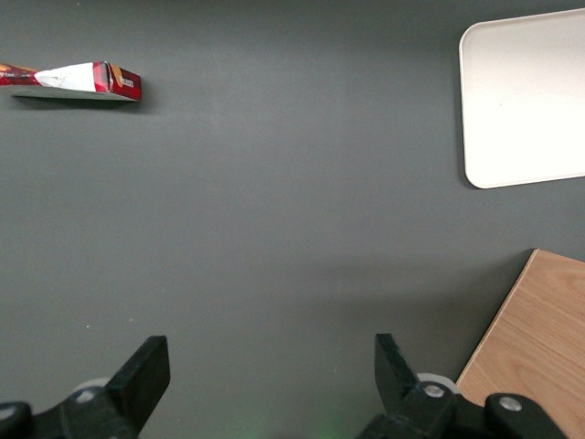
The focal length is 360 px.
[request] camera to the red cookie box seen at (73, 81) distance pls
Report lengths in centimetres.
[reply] Looks like 48.1 cm.
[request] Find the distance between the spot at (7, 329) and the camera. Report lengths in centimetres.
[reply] 65.8 cm.
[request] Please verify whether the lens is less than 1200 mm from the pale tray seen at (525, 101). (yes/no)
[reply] yes
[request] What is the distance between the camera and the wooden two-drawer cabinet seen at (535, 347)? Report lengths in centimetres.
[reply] Roughly 53.9 cm from the viewpoint.
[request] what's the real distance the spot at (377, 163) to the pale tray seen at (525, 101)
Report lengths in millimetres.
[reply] 263 mm or so.
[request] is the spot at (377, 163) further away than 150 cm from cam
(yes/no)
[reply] no
